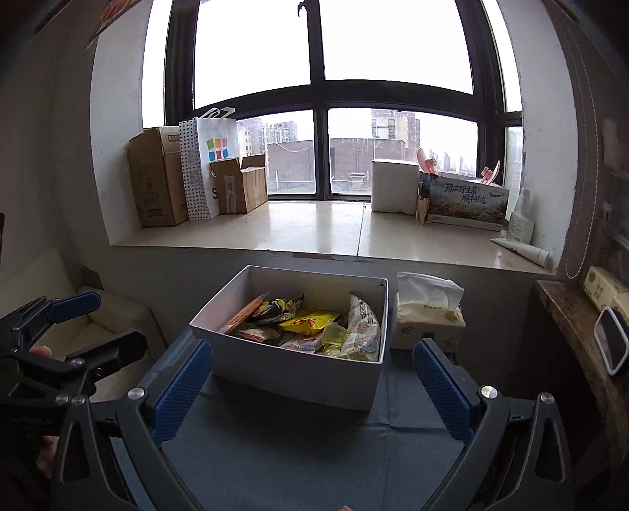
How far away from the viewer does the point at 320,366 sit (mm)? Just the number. 288
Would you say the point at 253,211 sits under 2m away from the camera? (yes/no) yes
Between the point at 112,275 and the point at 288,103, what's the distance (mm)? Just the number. 1052
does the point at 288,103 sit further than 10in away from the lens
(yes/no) yes
